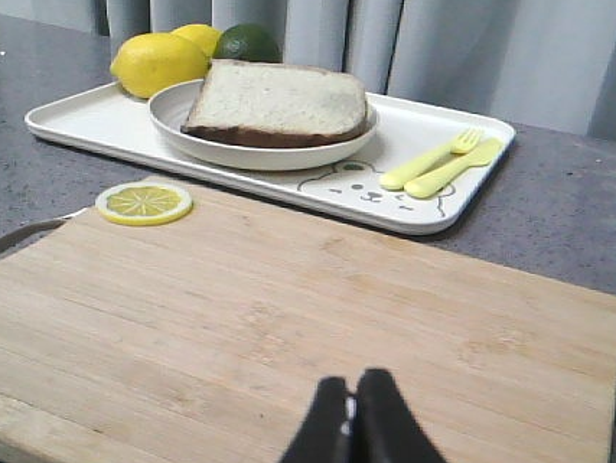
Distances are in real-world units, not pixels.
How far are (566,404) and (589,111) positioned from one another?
47.2 cm

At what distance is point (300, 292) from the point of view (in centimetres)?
38.6

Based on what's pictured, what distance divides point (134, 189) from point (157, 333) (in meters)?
0.16

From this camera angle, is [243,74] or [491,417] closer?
[491,417]

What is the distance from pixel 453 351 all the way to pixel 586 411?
6.6 centimetres

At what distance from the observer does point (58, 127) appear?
622 mm

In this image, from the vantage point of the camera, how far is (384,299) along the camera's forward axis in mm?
383

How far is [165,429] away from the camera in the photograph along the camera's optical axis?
0.951ft

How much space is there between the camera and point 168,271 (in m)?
0.40

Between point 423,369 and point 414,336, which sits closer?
point 423,369

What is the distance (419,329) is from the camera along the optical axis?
360mm

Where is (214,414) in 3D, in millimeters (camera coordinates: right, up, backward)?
(-39, -76, -299)

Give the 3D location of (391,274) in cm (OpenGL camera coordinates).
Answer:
(4.8, -2.5, -40.6)

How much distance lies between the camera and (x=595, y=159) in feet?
2.11

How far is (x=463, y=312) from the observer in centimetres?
37.5

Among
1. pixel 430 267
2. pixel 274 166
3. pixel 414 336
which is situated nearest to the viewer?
pixel 414 336

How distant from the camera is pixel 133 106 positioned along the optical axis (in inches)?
27.02

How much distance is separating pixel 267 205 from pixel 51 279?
14.9 centimetres

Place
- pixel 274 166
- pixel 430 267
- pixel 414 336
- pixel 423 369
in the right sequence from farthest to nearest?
pixel 274 166 → pixel 430 267 → pixel 414 336 → pixel 423 369

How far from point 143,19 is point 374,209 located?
0.56m

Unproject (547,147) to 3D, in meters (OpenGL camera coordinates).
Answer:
(0.226, 0.079, -0.662)

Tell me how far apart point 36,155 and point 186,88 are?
5.79 inches

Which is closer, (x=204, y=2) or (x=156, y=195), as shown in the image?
(x=156, y=195)
